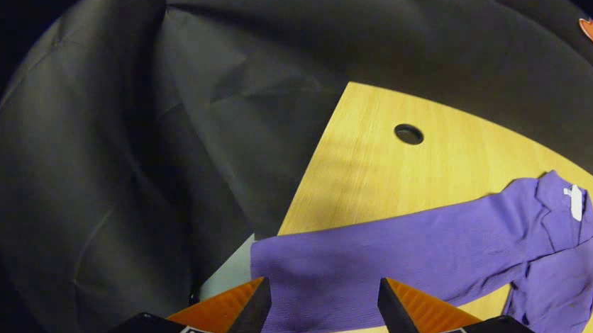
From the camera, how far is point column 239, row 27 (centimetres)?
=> approximately 42.5 cm
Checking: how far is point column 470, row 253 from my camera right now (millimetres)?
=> approximately 199 mm
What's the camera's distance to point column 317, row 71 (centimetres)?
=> approximately 49.6 cm
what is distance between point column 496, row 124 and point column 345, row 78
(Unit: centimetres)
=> approximately 38.3 cm
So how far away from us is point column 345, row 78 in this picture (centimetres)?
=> approximately 48.0 cm
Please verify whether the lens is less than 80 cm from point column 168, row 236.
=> yes
